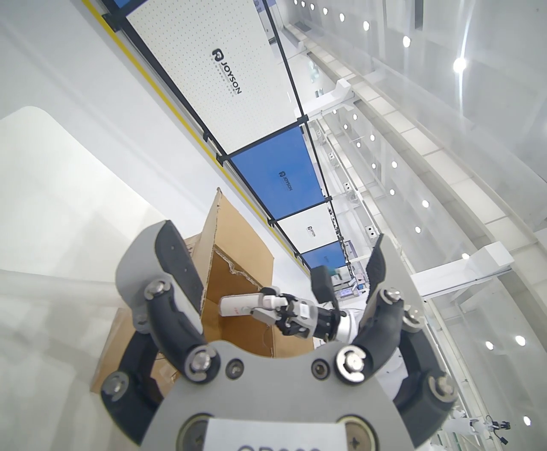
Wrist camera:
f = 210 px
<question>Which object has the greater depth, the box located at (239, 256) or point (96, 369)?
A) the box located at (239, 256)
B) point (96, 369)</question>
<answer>A)</answer>
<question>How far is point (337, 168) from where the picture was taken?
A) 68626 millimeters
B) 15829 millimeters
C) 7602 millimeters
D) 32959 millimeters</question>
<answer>C)</answer>
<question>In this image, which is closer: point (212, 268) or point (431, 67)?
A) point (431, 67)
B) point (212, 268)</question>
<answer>B)</answer>
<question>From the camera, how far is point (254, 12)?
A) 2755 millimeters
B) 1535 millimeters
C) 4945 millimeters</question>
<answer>B)</answer>
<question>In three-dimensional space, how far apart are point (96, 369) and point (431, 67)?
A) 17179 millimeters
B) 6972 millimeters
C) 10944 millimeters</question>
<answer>B)</answer>
